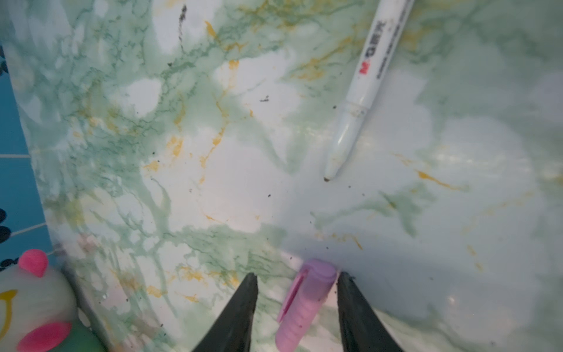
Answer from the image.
- From fingertips to the white pen at 365,76, what's the distance?
- Estimated at 8.9 centimetres.
- move needed by the fingertips to reach the pink pen cap at 307,304, gripper frame
- To get to the pink pen cap at 307,304: 0.6 centimetres to the right, 0.6 centimetres down and 0.6 centimetres back.
